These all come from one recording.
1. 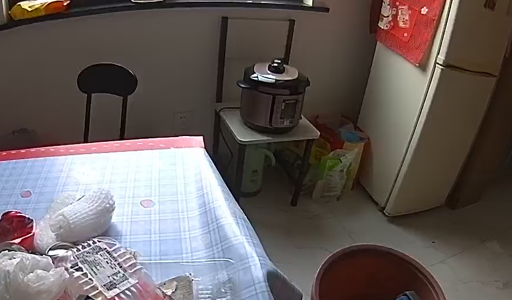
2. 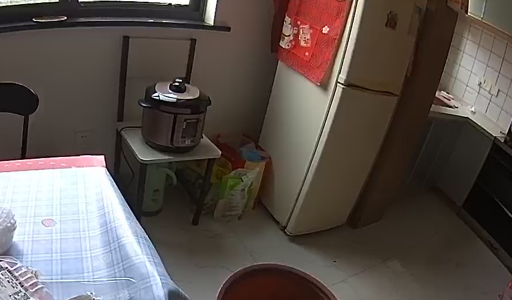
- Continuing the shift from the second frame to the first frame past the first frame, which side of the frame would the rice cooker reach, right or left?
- right
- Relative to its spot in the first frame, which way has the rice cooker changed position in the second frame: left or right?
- left
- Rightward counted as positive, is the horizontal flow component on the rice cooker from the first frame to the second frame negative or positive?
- negative
